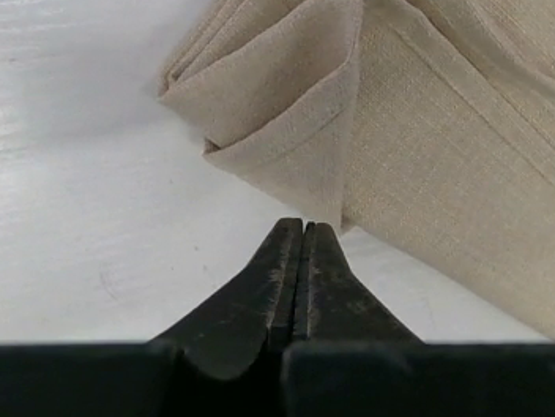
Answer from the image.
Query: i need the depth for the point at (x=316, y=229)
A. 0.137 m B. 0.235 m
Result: A
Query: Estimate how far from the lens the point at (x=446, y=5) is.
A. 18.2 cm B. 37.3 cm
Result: A
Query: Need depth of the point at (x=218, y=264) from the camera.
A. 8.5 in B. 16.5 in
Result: A
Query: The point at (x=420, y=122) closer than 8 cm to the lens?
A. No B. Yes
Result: A
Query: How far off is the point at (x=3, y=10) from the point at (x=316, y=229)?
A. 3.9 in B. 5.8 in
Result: A
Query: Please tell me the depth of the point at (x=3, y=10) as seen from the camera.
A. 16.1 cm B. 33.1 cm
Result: A
